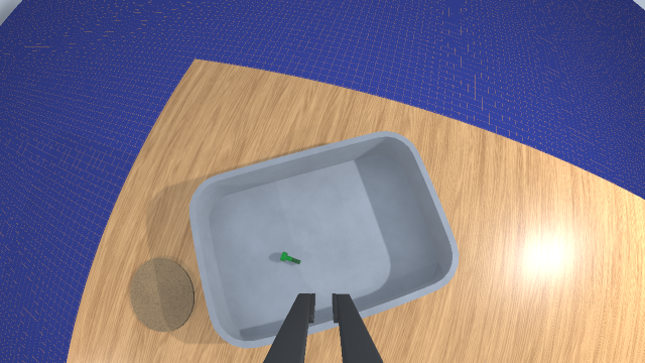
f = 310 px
What's the left-right separation from the fingertips to the coaster at 162,294 in m? A rough figure will do.
left by 0.21 m

left/right distance from the fingertips to the bolt at 289,258
Give it in m. A rough figure will do.
left by 0.04 m

Distance-wise, which is closer to the fingertips: the point at 112,331 or the bin at 325,222?
the bin at 325,222

With respect to the gripper, is the point at 206,340 located on the left or on the right?
left

To grab the point at 489,354, do I steer left or right?
right

What's the remaining forward stroke to the bolt at 289,258 in m? A rough figure will do.
approximately 0.20 m

